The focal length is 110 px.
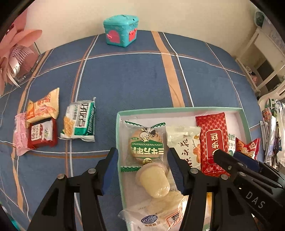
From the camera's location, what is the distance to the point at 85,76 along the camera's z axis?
0.203m

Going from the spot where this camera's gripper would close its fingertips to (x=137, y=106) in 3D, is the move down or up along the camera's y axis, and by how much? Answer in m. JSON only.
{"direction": "up", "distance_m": 0.061}

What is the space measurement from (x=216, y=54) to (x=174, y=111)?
375 mm

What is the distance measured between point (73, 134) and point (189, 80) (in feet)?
0.836

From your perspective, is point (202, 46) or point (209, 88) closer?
point (209, 88)

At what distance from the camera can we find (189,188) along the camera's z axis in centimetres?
6.2

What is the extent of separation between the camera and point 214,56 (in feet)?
0.946

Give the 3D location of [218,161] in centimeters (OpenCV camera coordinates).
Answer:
(9.6, 4.9, 10.7)

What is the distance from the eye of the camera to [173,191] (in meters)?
0.123

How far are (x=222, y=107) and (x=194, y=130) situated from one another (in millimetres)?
87

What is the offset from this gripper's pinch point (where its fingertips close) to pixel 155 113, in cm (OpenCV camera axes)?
(2.1, -4.7, 3.8)

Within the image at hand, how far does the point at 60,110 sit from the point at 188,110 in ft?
0.798

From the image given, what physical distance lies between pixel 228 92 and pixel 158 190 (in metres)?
0.307

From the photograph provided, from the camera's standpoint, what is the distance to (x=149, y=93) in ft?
0.661

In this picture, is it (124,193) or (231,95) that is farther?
(231,95)

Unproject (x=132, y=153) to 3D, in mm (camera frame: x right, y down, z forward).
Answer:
(-13, 43, 142)

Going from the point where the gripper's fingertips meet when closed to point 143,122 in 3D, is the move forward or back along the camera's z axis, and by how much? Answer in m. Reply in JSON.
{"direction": "forward", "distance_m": 0.043}

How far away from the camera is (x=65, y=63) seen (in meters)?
0.217

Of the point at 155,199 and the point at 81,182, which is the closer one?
the point at 81,182

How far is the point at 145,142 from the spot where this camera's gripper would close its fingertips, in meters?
0.020

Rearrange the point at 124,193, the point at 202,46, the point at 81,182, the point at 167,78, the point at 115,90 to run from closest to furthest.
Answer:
the point at 81,182 < the point at 124,193 < the point at 115,90 < the point at 167,78 < the point at 202,46

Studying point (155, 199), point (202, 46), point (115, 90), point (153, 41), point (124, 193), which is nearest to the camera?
point (155, 199)

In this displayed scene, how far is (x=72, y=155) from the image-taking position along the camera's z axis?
152 millimetres

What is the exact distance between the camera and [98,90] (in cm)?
19.4

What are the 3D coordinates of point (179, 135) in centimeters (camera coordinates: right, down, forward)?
(5.7, 2.0, 16.2)

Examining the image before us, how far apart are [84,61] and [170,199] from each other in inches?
12.88

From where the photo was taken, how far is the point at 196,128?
16.9 centimetres
